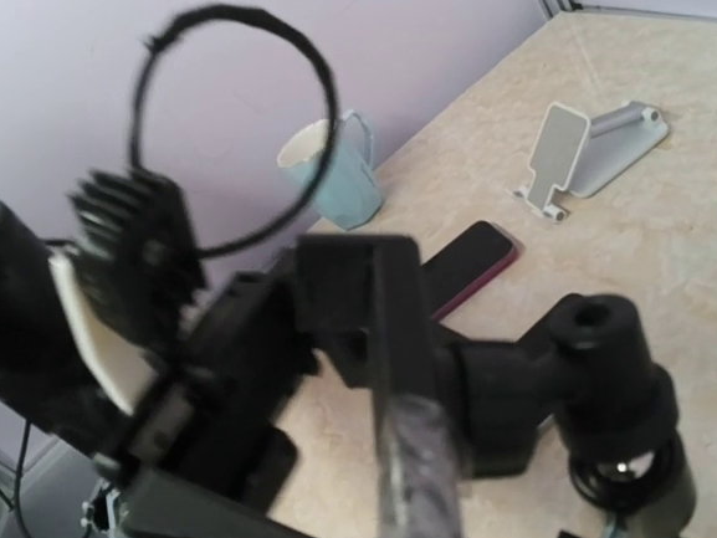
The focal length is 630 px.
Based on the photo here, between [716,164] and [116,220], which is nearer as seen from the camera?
[116,220]

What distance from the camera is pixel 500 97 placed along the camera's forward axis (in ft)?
2.48

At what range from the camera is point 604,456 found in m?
0.12

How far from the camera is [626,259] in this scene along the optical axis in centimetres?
46.7

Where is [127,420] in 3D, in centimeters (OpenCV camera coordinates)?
(-8.3, 5.4, 21.6)

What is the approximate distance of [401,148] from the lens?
807 mm

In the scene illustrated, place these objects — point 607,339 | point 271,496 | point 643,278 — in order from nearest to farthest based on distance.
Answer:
1. point 607,339
2. point 271,496
3. point 643,278

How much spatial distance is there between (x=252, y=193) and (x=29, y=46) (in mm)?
320

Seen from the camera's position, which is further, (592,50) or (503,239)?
(592,50)

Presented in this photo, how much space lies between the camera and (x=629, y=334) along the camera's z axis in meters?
0.12

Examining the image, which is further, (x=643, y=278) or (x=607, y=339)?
(x=643, y=278)

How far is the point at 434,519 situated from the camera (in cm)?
8.7

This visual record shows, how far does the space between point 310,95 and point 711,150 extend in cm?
48.1

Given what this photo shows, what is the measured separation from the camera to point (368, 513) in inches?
17.40

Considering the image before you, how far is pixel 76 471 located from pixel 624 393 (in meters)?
0.74

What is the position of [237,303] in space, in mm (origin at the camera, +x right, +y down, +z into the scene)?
(-47, 13, 242)

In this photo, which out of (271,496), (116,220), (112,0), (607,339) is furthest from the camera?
(112,0)

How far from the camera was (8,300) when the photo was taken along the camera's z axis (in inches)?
9.09

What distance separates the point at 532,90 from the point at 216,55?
377 mm

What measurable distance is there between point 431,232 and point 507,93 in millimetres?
238

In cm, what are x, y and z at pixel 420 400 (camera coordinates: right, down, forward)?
(1.0, 2.1, 10.0)

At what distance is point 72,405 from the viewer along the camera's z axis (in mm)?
266
